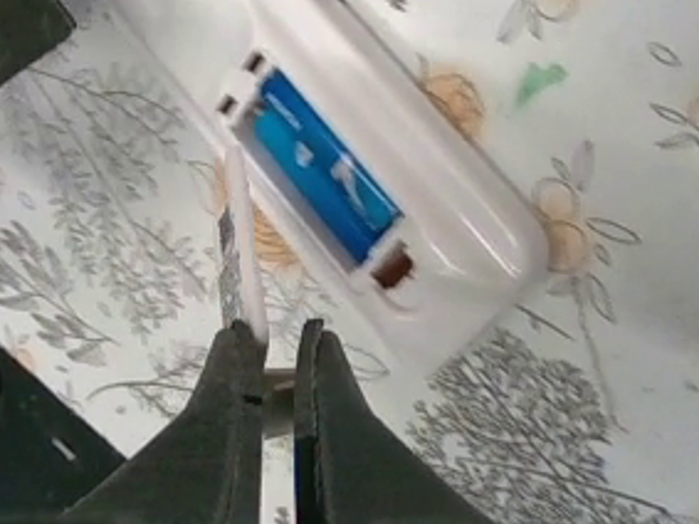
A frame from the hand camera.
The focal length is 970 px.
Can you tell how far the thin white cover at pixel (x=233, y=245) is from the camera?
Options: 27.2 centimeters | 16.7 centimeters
16.7 centimeters
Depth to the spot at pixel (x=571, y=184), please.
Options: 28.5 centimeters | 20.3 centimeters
20.3 centimeters
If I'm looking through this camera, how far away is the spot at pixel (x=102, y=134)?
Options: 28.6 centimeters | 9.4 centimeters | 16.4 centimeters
28.6 centimeters
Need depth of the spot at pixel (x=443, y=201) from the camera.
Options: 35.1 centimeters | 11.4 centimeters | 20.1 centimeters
20.1 centimeters
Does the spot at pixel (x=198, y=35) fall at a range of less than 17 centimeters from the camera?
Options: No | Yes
No
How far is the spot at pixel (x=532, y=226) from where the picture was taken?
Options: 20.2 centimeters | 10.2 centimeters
20.2 centimeters
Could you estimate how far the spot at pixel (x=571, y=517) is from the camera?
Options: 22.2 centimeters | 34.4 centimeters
22.2 centimeters
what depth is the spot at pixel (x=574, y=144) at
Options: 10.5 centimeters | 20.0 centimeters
20.0 centimeters
